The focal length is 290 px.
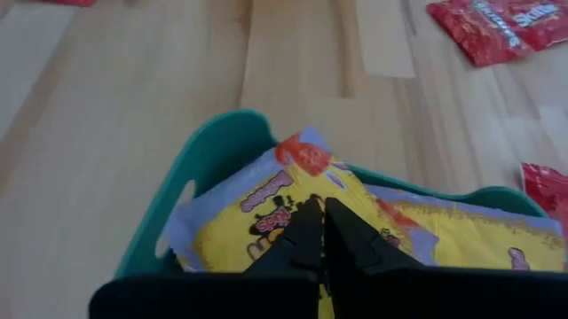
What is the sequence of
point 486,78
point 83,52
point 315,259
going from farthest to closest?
point 486,78, point 83,52, point 315,259

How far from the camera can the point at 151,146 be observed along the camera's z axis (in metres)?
0.178

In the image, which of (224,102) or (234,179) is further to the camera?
(224,102)

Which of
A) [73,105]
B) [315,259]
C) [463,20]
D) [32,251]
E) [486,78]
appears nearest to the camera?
[315,259]

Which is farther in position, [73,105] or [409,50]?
[409,50]

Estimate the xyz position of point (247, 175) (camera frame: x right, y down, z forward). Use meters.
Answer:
(-0.017, 0.006, 0.124)

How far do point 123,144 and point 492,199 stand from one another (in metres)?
0.200

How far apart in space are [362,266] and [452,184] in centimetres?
15.7

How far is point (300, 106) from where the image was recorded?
20.3 centimetres

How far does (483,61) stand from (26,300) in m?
0.341

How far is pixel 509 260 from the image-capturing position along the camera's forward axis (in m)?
0.109

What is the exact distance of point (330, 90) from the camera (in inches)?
8.37

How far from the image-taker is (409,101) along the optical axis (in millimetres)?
215

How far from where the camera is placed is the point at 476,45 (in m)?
0.243

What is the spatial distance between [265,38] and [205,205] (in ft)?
0.538

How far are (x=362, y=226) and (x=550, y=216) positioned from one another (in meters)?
0.170

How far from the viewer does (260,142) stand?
139 mm

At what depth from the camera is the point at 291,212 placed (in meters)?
0.116

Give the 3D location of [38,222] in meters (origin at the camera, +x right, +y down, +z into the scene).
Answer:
(-0.132, 0.033, 0.152)

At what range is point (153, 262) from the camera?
0.357 ft

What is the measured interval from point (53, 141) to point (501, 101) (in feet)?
1.040

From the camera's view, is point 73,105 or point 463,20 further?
point 463,20

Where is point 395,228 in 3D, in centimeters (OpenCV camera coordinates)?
(4.3, 2.6, 11.2)
